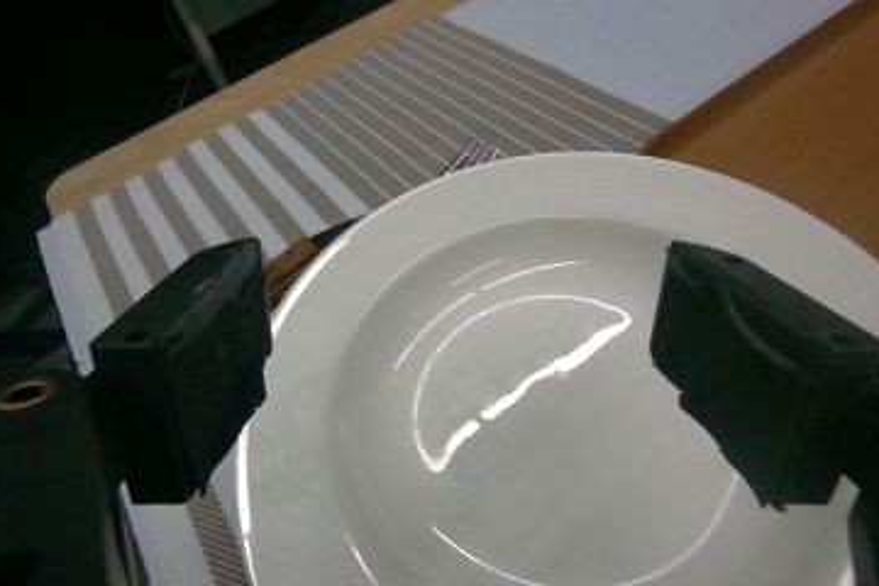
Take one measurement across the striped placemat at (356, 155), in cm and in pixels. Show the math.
True size ~ 32.2 cm
Endpoints: (52, 277), (562, 73)
Size in pixels = sqrt((562 - 52)**2 + (277 - 73)**2) = 549 px
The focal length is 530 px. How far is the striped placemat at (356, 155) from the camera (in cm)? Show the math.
Depth = focal length * true size / size in pixels = 530 * 32.2 / 549 = 31.1 cm
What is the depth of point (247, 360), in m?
0.095
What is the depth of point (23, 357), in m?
1.221
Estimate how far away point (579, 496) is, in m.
0.164
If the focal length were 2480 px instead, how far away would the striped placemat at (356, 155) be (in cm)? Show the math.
Depth = focal length * true size / size in pixels = 2480 * 32.2 / 549 = 145.5 cm
